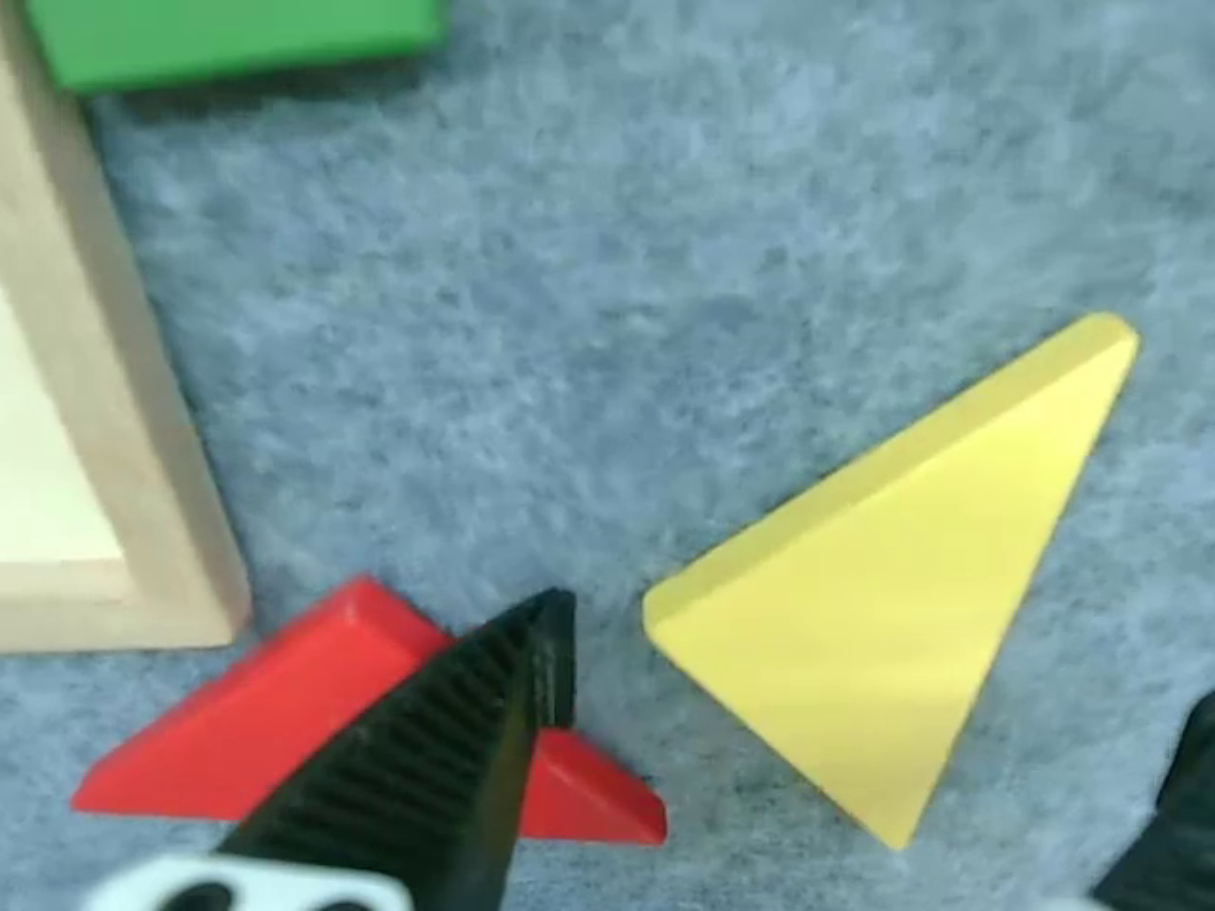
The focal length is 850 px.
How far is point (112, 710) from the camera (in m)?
0.132
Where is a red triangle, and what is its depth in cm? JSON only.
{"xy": [249, 741], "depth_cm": 12.2}
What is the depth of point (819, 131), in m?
0.086
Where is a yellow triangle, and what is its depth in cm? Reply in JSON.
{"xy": [910, 591], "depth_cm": 10.8}
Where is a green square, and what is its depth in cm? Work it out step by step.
Pixel: (228, 37)
Endpoints: (40, 46), (431, 46)
Span in pixels = 431 - 40 = 391 px
True span: about 3.4 cm
Distance from the camera = focal length * true span / span in pixels = 850 * 3.4 / 391 = 7.4 cm
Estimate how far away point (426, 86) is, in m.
0.084
